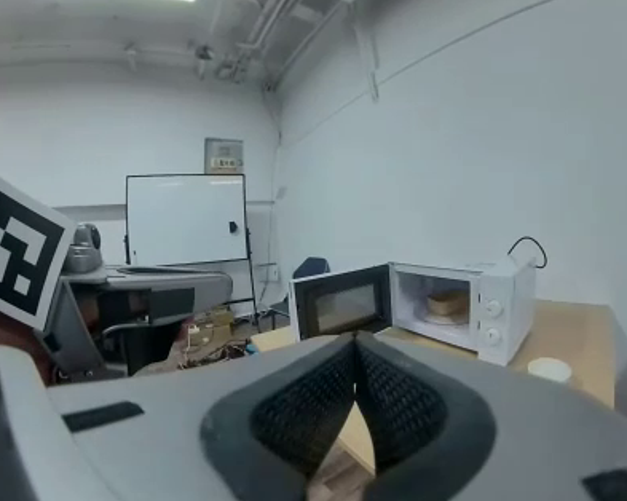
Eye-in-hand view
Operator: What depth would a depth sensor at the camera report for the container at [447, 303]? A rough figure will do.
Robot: ~72 centimeters
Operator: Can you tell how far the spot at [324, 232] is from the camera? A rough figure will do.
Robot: ~210 centimeters
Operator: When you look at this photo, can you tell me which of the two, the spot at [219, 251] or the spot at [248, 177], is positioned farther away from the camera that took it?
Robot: The spot at [248, 177]
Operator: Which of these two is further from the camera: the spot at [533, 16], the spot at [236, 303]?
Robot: The spot at [236, 303]
